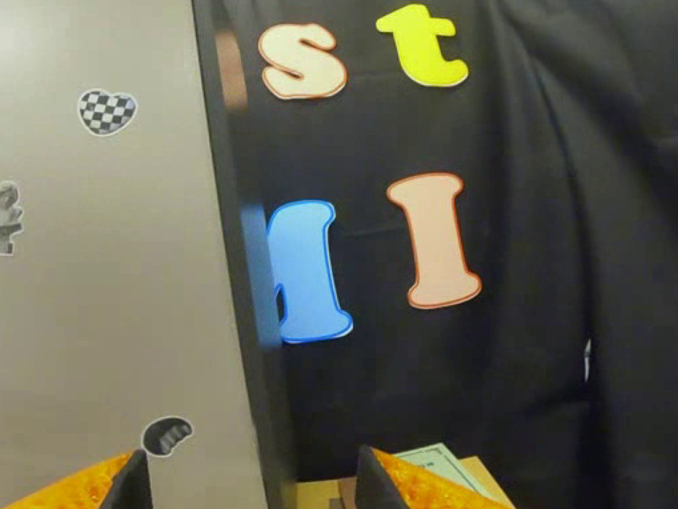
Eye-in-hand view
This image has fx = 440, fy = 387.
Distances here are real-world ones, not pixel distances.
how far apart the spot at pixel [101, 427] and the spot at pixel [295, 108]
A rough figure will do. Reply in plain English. Close to 77 centimetres.
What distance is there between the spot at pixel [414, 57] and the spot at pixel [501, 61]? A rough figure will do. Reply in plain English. Roughly 22 centimetres.
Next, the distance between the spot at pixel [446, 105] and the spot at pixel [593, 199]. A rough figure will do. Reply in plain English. Around 40 centimetres.
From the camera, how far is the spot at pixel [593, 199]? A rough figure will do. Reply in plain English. Roughly 81 centimetres.
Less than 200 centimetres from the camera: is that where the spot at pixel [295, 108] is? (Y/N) Y.
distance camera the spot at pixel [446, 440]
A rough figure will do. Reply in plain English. About 87 centimetres.
